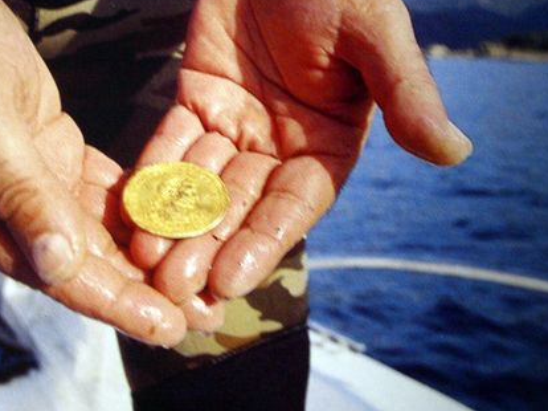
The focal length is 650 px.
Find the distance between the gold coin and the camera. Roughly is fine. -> Approx. 9 inches.
